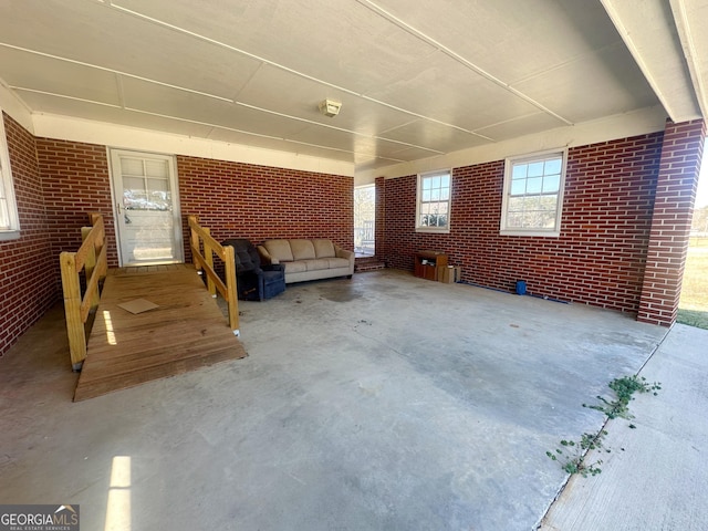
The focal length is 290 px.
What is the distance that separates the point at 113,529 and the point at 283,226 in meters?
5.87

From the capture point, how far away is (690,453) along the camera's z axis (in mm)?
1665

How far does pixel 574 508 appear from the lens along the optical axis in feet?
4.40

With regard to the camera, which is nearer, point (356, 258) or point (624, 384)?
point (624, 384)

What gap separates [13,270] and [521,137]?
727 cm

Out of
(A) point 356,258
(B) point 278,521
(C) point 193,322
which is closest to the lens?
(B) point 278,521

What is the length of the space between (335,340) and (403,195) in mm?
5395

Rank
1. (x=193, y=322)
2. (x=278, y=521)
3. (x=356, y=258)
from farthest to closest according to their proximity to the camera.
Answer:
(x=356, y=258)
(x=193, y=322)
(x=278, y=521)

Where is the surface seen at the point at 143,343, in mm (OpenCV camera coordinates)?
(-1903, 704, 2633)

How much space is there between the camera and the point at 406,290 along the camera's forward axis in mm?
5508

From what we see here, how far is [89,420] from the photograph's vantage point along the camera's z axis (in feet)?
6.14

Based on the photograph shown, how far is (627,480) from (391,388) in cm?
136

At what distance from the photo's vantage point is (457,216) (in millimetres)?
6406

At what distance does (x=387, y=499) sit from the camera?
53.8 inches

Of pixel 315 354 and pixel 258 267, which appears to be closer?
pixel 315 354

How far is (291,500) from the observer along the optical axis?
135 cm

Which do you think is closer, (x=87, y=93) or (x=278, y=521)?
(x=278, y=521)

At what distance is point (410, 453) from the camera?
5.40ft

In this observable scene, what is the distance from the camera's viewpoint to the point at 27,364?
2.56 m

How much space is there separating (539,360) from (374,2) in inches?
128

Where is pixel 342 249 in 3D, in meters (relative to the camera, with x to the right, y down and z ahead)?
(-0.29, -0.40, 7.25)

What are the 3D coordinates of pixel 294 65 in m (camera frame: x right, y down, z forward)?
(-0.58, -1.97, 2.87)

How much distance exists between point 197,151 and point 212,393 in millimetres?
4796
